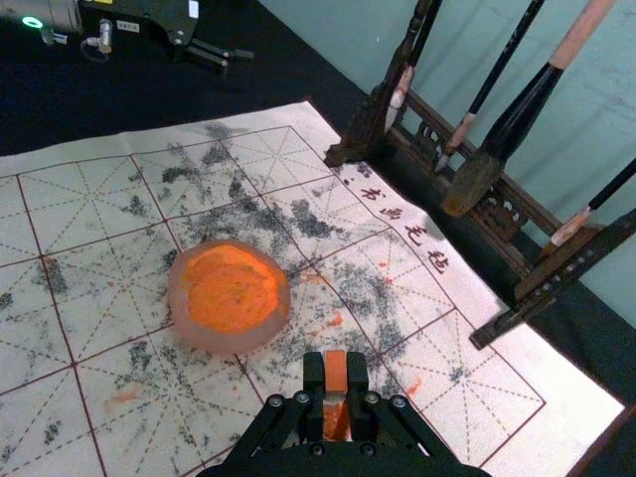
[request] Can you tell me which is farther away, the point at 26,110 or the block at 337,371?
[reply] The point at 26,110
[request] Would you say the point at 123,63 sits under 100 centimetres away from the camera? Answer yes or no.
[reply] Yes
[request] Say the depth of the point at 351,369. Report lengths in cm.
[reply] Approximately 15.6 centimetres
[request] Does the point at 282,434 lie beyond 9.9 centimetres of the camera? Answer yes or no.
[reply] Yes
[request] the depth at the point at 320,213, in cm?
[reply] Approximately 40.7 centimetres
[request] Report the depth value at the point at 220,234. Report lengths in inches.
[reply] Approximately 14.2 inches
